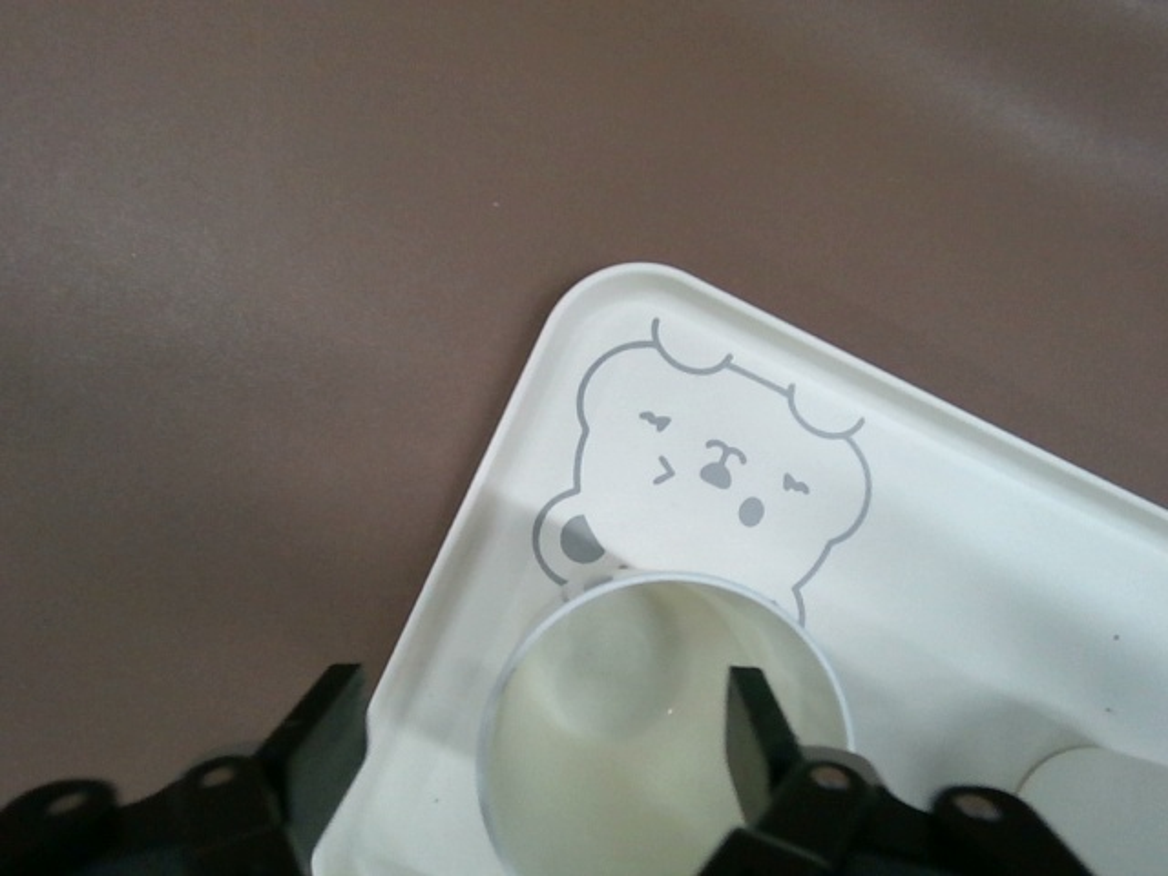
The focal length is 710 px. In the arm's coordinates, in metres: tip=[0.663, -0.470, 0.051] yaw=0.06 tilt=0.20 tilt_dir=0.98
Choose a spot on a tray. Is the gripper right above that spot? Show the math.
Tray: at (979, 584)
Going straight down, the gripper lands at: (537, 673)
Gap right in the image ≈ 0.147 m
Gap up in the image ≈ 0.019 m
Image right, in the arm's axes = (cos(yaw), sin(yaw)) = (cos(0.06), sin(0.06)) = (0.998, 0.060)
Image up, in the arm's axes = (-sin(yaw), cos(yaw)) = (-0.060, 0.998)
Move = gap right * image right + gap up * image up = 0.147 * (0.998, 0.060) + 0.019 * (-0.060, 0.998) = (0.146, 0.028) m
Target = tip + move = (0.663, -0.470) + (0.146, 0.028) = (0.809, -0.442) m
Distance to move = sqrt(0.146^2 + 0.028^2) = 0.149 m
Lined up (within 0.02 m)? 0.149 >= 0.02, so no
